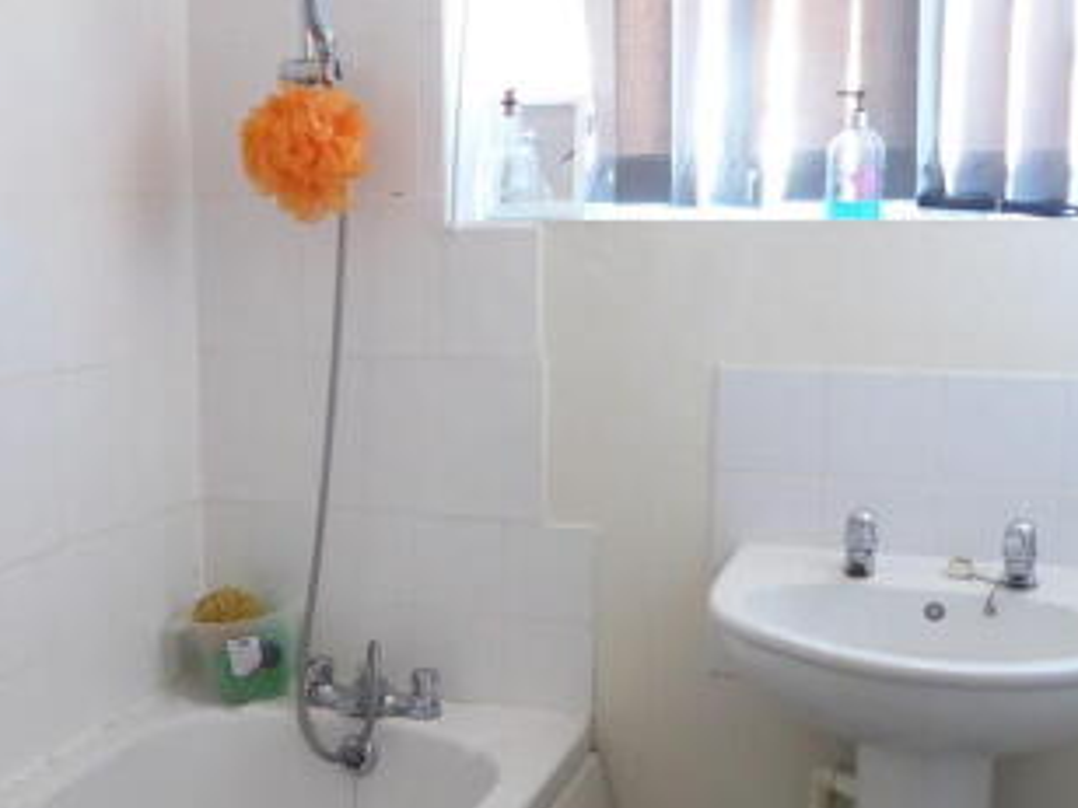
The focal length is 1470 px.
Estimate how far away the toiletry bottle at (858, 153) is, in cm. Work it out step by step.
Endpoints: (858, 87), (853, 218)
Real span ~ 19.1 cm
Span in pixels = sqrt((858 - 853)**2 + (218 - 87)**2) = 131 px
Distance = focal length * real span / span in pixels = 1470 * 19.1 / 131 = 214.3 cm
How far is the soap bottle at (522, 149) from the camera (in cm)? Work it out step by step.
Endpoints: (504, 88), (532, 210)
Real span ~ 19.6 cm
Span in pixels = sqrt((532 - 504)**2 + (210 - 88)**2) = 125 px
Distance = focal length * real span / span in pixels = 1470 * 19.6 / 125 = 230.5 cm
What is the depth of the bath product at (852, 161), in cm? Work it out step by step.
Endpoints: (858, 88), (853, 218)
Real span ~ 18.9 cm
Span in pixels = sqrt((858 - 853)**2 + (218 - 88)**2) = 130 px
Distance = focal length * real span / span in pixels = 1470 * 18.9 / 130 = 213.7 cm
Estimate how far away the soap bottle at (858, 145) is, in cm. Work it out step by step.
Endpoints: (858, 88), (853, 218)
Real span ~ 19.0 cm
Span in pixels = sqrt((858 - 853)**2 + (218 - 88)**2) = 130 px
Distance = focal length * real span / span in pixels = 1470 * 19.0 / 130 = 214.8 cm
